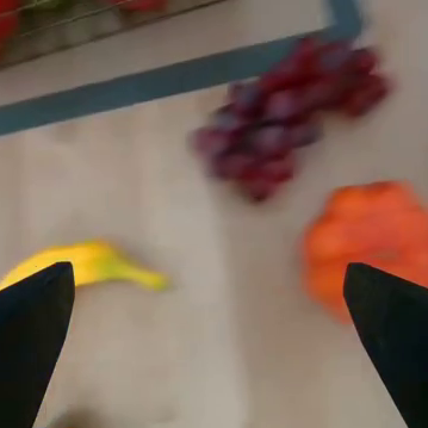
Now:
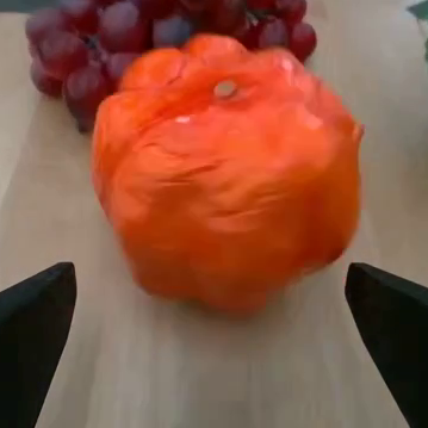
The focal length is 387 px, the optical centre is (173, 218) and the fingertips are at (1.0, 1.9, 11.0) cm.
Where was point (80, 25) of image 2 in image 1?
[239, 145]
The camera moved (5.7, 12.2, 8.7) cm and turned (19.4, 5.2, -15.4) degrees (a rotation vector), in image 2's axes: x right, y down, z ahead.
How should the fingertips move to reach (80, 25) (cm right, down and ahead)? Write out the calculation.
Match in image 1: (239, 145)
Lens distortion: small
Corrected for the turn = (239, 145) rotated by (-19.4, -5.2, 15.4) degrees = (203, 291)
Disparity in y = 291 - 25 = 266 px
Pixels from centre = 291 - 218 = 73 px
Depth = (focal length * move down - pixels from centre * move ahead) / disparity = (387 * 12.2 - 73 * 8.7) / 266 = (4721.4 - 635.1) / 266 = 4086.3 / 266 = 15.4 cm
Right of the camera = (x - centre x) * depth / focal length = (80 - 173) * 15.4 / 387 = -3.7 cm
Down from the camera = (y - centre y) * depth / focal length = (25 - 218) * 15.4 / 387 = -7.7 cm
Offset = (right, down, depth) - fingertips = (-3.7, -7.7, 15.4) - (1.0, 1.9, 11.0) = (-4.7, -9.6, 4.4) cm
Between the fingers? no
